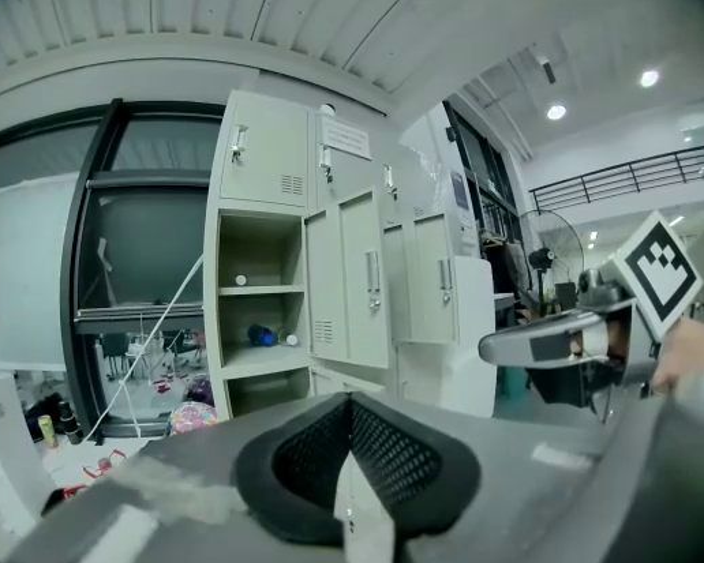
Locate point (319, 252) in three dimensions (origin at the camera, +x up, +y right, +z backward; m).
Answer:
(0.081, -0.089, -0.570)

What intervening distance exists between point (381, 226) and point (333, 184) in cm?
32.6

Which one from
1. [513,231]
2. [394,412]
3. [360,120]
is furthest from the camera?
[513,231]

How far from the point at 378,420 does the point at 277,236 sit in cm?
79.5

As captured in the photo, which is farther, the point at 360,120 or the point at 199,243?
the point at 360,120

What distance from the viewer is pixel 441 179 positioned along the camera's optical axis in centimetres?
116.0

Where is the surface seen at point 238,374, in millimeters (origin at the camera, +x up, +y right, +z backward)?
(-236, -289, -454)

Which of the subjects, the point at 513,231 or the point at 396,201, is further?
the point at 513,231

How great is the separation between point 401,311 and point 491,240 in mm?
2084

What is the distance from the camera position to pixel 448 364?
86.7 cm

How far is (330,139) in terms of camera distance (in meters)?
0.687

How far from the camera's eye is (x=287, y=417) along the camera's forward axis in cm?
7.6

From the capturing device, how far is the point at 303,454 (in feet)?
0.215

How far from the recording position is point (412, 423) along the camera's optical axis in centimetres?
7.0

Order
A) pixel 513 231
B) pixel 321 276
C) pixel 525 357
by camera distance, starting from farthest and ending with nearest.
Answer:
pixel 513 231
pixel 321 276
pixel 525 357

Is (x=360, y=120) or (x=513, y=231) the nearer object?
(x=360, y=120)

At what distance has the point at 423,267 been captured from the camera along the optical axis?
2.149ft

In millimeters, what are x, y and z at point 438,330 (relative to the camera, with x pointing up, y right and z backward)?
(-153, 272, -612)

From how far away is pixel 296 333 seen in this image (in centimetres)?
72.4

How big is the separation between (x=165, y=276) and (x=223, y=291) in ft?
2.800

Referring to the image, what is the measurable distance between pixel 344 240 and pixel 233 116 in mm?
555

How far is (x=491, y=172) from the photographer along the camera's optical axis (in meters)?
3.893

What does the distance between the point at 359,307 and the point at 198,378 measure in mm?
1391
